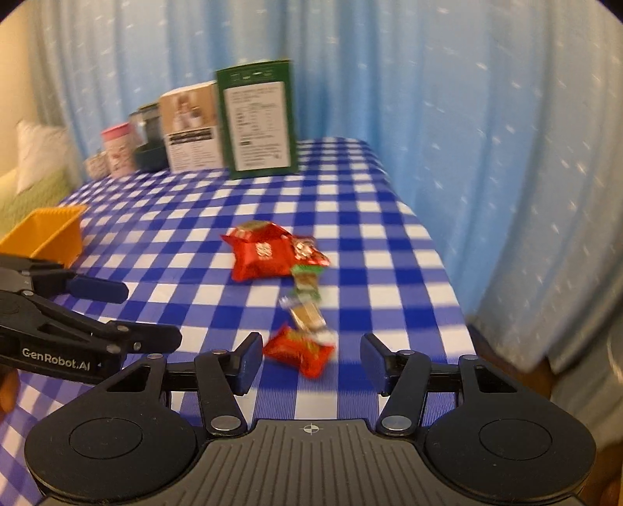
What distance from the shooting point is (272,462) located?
0.046 metres

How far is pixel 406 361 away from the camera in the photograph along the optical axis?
3.53 inches

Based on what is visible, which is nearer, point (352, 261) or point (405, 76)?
point (352, 261)

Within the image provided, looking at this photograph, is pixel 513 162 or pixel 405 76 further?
pixel 513 162

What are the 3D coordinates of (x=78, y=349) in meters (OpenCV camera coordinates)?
(-0.101, 0.035, 0.093)

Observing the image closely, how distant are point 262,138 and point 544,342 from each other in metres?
1.119

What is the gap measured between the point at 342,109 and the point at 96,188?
2.199 ft

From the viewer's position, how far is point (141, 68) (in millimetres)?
713

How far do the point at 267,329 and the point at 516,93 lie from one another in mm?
804

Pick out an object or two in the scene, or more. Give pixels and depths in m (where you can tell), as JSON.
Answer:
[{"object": "pink cup", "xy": [117, 148], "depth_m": 0.584}, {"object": "orange bin", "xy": [47, 234]}]

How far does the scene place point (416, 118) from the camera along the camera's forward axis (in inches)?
25.32

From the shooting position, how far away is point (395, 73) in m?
0.582

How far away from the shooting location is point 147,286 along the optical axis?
0.288 meters

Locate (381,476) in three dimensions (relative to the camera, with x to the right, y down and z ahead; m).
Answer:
(0.013, 0.037, 0.042)

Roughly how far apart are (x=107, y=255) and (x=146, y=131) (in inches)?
16.19

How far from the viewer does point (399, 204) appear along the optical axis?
1.269 feet

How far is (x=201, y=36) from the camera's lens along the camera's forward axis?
24.20 inches
